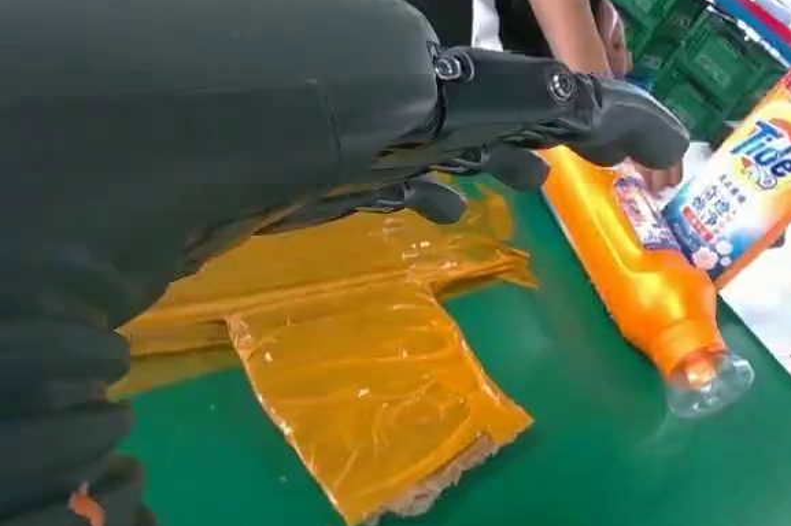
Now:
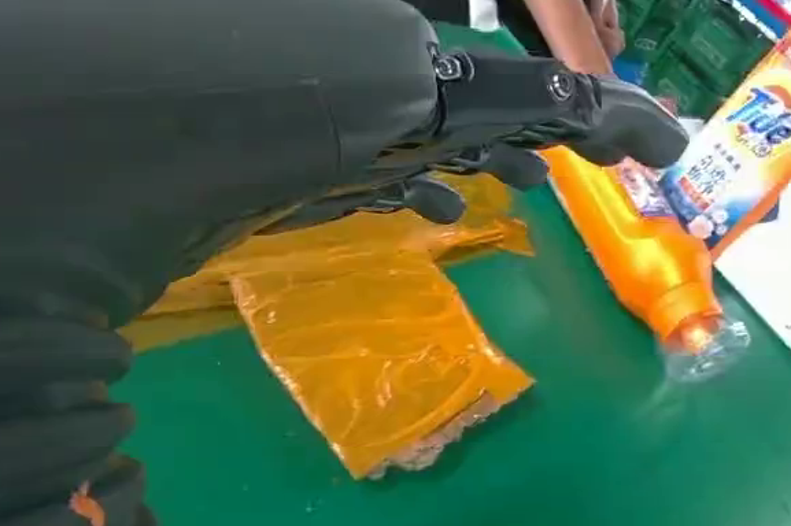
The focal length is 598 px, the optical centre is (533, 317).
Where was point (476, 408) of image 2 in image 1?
[474, 451]
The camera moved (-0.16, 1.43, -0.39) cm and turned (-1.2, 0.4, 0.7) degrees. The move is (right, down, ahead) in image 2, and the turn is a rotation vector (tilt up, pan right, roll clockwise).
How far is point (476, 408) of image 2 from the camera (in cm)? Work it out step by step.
In image 1: (474, 451)
Lens distortion: small
Without the rotation = (474, 451) rotated by (1.2, -0.4, -0.7) degrees = (472, 439)
Shift in y = 439 - 408 = 31 px
Pixels from centre = 439 - 317 = 122 px
Depth = (focal length * move down - pixels from centre * move ahead) / shift = (598 * 1.43 - 122 * (-0.39)) / 31 = (855.14 - (-47.58)) / 31 = 902.72 / 31 = 29.1 cm
